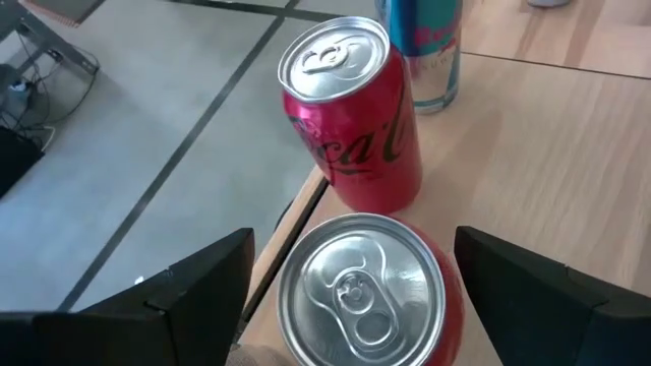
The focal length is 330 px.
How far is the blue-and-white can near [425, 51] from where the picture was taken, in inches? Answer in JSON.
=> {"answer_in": 8.3}
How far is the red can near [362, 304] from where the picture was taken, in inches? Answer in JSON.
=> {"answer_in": 3.2}
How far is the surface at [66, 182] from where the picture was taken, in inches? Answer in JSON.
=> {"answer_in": 74.0}
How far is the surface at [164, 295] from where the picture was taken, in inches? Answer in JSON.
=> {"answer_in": 2.4}
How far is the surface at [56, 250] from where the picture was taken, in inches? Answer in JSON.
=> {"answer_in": 65.0}
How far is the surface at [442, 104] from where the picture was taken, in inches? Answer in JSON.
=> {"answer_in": 10.2}
